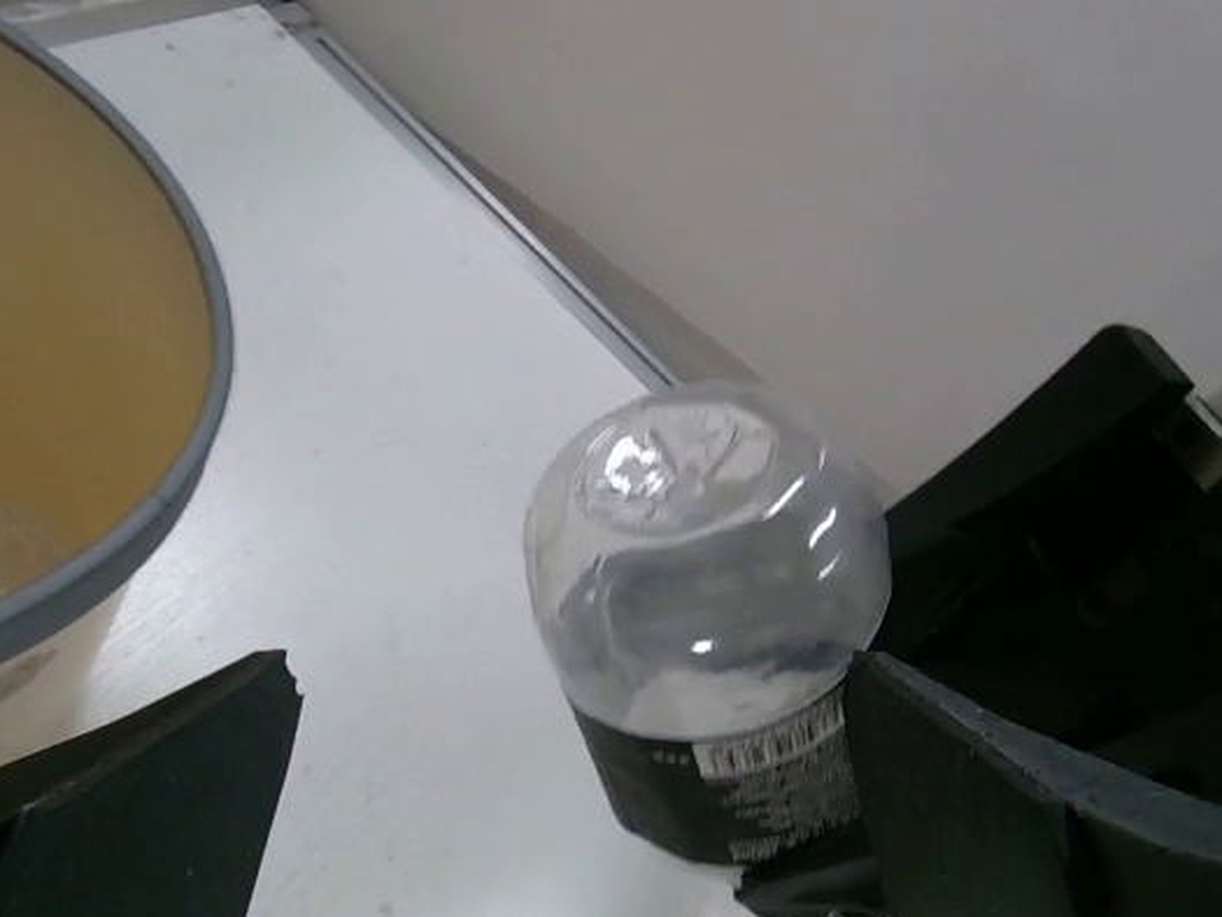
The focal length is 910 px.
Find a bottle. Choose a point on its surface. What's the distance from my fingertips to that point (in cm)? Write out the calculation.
Where the fingertips would meet: at (564, 671), depth ≈ 14.9 cm
Bottle: at (711, 545), depth ≈ 14.1 cm
Ahead = object depth − fingertip depth = 14.1 − 14.9 = -0.8 cm
Right of the fingertips ≈ 2.3 cm
Down from the fingertips ≈ -2.0 cm
Distance = √(ahead² + right² + down²) = √((-0.8)² + 2.3² + (-2.0)²) = 3.2 cm
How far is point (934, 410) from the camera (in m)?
0.765
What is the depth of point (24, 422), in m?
0.389
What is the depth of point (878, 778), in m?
0.134
